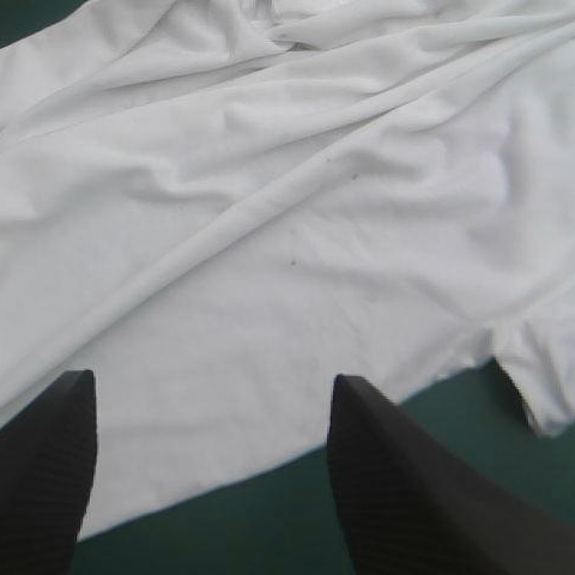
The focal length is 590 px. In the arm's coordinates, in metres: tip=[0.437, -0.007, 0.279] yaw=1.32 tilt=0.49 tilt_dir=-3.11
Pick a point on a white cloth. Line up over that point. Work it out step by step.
White cloth: pixel (219, 204)
Going straight down, the gripper lands at: (259, 362)
Error right in the picture ≈ -0.022 m
Error up in the picture ≈ 0.083 m
Picture right, in the arm's axes = (cos(yaw), sin(yaw)) = (cos(1.32), sin(1.32)) = (0.248, 0.969)
Picture up, in the arm's axes = (-sin(yaw), cos(yaw)) = (-0.969, 0.248)
Move = error right × picture right + error up × picture up = -0.022 × (0.248, 0.969) + 0.083 × (-0.969, 0.248) = (-0.086, -0.001) m
New position = tip + move = (0.437, -0.007) + (-0.086, -0.001) = (0.351, -0.008) m
Length of the move = √((-0.086)² + (-0.001)²) = 0.086 m
Lined up before the move (within 0.02 m)? 0.086 ≥ 0.02, so no
